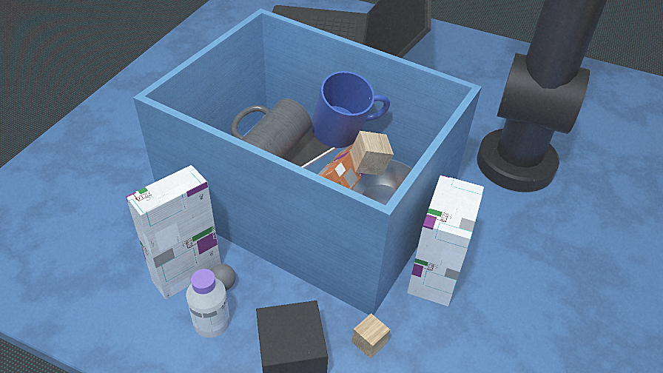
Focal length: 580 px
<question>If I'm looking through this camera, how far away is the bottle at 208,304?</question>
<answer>0.743 metres.</answer>
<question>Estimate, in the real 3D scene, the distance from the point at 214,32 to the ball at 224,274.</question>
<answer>0.716 metres.</answer>
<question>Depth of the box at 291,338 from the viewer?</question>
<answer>0.734 metres.</answer>
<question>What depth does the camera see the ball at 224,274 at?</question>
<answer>0.823 metres.</answer>
